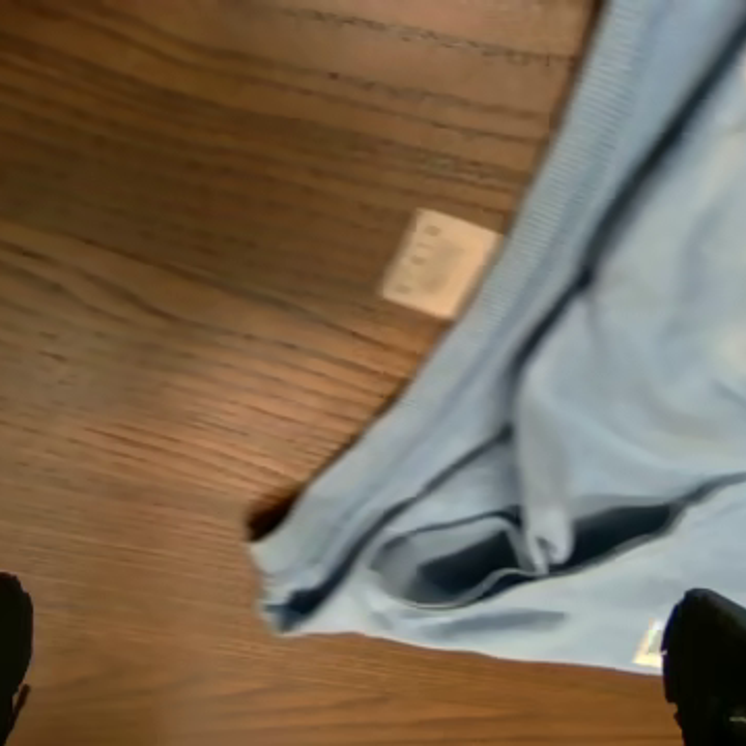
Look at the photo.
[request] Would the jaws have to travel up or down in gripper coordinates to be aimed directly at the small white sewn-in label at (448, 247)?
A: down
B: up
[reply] B
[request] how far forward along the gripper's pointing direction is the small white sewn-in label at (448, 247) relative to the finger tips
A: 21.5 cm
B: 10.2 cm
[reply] B
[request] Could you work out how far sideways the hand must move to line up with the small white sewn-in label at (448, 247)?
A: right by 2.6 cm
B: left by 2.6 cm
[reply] A
